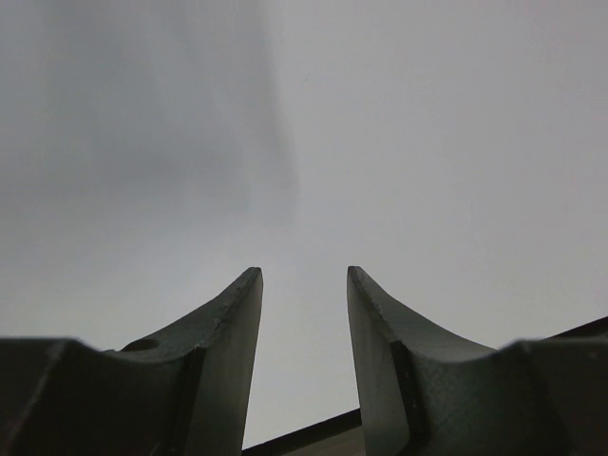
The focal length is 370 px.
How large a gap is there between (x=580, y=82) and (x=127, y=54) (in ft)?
0.863

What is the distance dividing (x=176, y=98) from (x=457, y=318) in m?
0.260

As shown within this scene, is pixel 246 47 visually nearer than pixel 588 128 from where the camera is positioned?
Yes

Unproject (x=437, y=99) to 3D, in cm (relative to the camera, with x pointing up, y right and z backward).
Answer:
(7.1, 7.4, -21.0)

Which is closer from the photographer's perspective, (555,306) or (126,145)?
(126,145)

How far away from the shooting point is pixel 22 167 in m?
0.163

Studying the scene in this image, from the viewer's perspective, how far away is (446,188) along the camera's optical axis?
0.786 ft

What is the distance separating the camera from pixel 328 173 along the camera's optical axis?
20.9cm

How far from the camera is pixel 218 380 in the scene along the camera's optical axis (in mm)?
78

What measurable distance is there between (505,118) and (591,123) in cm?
7.6

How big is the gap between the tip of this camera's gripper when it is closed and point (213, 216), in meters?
0.073

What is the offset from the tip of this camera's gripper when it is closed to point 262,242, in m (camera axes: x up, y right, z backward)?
(0.008, -0.023, -0.066)

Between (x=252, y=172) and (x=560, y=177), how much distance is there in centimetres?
22.3

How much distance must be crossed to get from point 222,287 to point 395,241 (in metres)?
0.114

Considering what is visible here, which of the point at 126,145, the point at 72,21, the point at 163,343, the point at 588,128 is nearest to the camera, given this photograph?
the point at 163,343

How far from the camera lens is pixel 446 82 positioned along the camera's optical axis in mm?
207

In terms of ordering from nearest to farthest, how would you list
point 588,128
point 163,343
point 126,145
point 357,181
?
point 163,343 < point 126,145 < point 357,181 < point 588,128

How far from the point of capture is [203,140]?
0.181 meters

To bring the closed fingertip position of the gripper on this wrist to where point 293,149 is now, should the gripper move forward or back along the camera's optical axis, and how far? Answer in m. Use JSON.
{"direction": "forward", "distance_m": 0.048}

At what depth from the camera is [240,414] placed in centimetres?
10.4

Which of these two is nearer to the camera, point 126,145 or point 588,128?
point 126,145

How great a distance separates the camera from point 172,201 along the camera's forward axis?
19.0 cm

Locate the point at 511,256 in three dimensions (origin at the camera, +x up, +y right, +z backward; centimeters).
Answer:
(-2.4, 16.0, -28.8)

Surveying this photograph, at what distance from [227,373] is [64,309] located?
0.155 meters

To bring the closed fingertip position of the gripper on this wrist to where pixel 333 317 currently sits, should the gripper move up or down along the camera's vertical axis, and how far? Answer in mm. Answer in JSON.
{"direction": "down", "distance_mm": 46}

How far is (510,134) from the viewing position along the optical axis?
0.777 ft

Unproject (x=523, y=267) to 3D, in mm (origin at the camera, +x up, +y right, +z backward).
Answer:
(-34, 176, -299)
